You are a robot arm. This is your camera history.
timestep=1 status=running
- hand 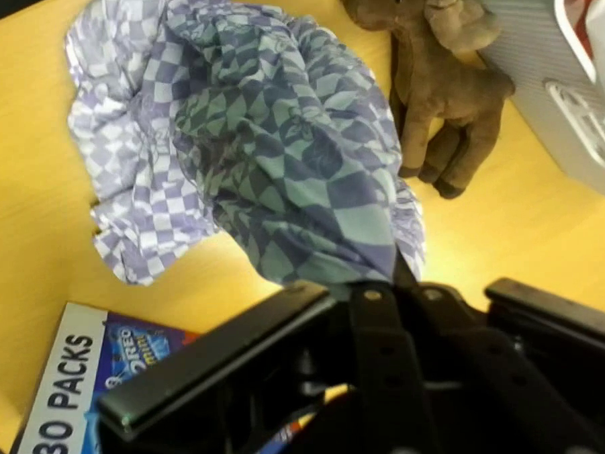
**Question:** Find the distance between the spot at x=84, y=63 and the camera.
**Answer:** About 40.0 cm.

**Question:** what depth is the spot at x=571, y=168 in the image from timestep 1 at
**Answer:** About 51.9 cm.

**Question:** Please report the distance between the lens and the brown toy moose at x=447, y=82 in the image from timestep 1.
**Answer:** About 42.3 cm.

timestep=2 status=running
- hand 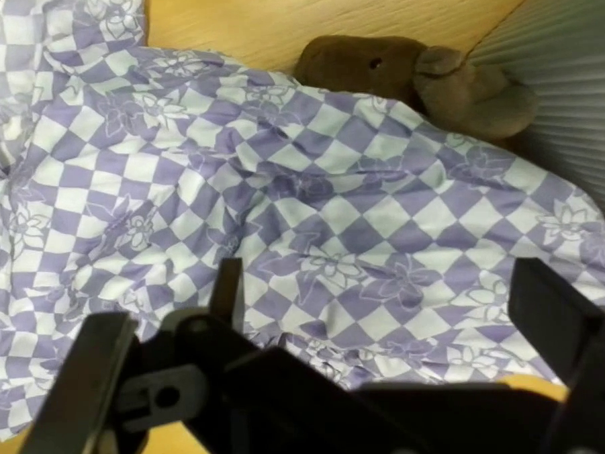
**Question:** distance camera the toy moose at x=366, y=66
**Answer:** About 26.5 cm.

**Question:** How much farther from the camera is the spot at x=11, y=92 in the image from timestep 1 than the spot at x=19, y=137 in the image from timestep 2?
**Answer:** 11.2 cm.

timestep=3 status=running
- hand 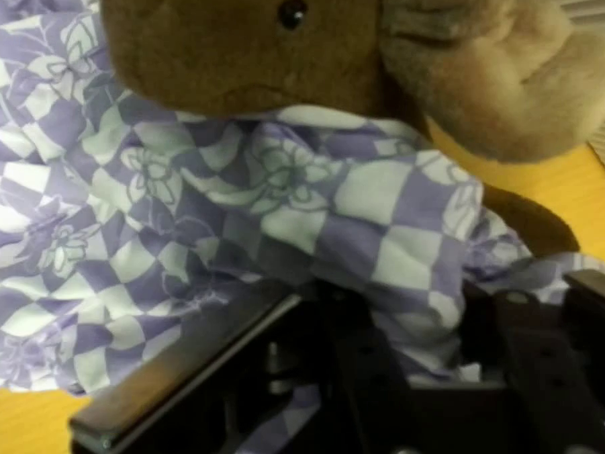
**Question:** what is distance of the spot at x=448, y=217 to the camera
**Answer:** About 11.9 cm.

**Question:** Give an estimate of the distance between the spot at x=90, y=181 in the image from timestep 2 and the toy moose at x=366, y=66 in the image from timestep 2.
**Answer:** About 15.9 cm.

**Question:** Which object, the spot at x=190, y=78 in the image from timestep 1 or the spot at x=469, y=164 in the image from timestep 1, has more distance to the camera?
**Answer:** The spot at x=469, y=164 in the image from timestep 1.

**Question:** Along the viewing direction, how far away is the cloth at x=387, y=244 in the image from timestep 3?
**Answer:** About 11.7 cm.

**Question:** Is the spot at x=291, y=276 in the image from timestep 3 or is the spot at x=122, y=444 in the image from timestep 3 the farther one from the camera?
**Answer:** The spot at x=291, y=276 in the image from timestep 3.

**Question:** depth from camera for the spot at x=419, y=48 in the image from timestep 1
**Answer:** About 41.1 cm.

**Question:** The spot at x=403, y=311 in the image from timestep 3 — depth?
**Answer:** About 11.8 cm.

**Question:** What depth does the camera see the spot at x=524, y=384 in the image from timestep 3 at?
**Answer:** About 8.6 cm.

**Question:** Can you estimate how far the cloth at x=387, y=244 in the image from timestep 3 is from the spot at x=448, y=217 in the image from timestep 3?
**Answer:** About 1.6 cm.

